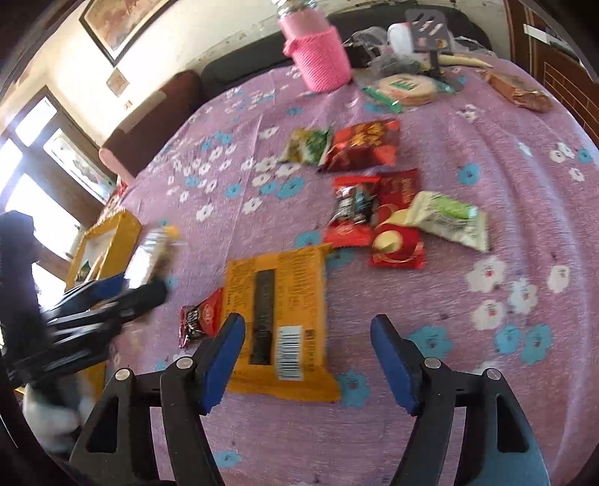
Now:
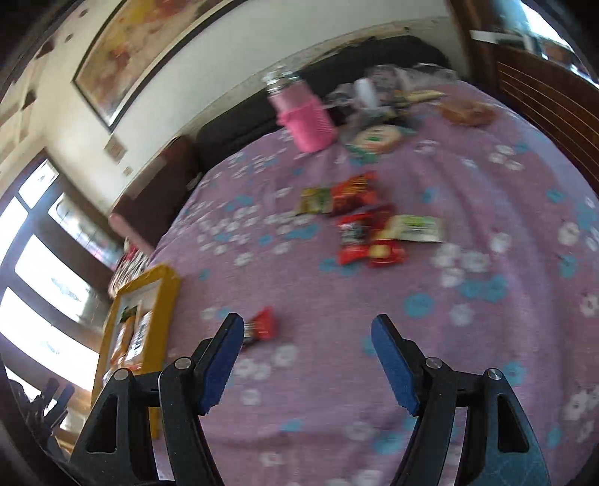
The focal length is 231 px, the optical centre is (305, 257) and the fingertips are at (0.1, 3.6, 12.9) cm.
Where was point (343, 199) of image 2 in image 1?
[345, 150]
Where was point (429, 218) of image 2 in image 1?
[469, 208]
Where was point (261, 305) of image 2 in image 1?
[213, 281]
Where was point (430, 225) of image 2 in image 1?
[470, 219]
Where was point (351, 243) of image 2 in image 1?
[348, 219]
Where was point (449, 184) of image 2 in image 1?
[498, 168]
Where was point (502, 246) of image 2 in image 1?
[558, 285]
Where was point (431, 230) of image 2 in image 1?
[470, 227]
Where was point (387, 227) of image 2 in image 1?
[406, 206]
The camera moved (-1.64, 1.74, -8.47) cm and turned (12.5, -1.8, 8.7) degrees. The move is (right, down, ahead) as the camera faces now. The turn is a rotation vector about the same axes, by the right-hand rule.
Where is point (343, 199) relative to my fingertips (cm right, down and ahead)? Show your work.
Match in image 1: (345, 150)
Lens distortion: small
Corrected for the turn = (345, 150) rotated by (-12.5, 1.8, -8.7) degrees = (337, 201)
Shift in x = 337 - 343 = -6 px, too small to triangulate
Depth by eye ≈ 26.5 cm
Right of the camera ≈ 4.5 cm
Down from the camera ≈ -6.8 cm
From the fingertips = (right, down, depth) - fingertips = (4.5, -6.8, 26.5) - (0.1, 3.6, 12.9) = (4.4, -10.4, 13.6) cm
Between the fingers? no
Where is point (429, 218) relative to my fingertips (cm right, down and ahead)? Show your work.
Match in image 1: (469, 208)
Lens distortion: too large to triangulate
Depth by eye ≈ 20.1 cm
Right of the camera ≈ 12.2 cm
Down from the camera ≈ -3.8 cm
From the fingertips = (right, down, depth) - fingertips = (12.2, -3.8, 20.1) - (0.1, 3.6, 12.9) = (12.1, -7.4, 7.2) cm
Between the fingers? no
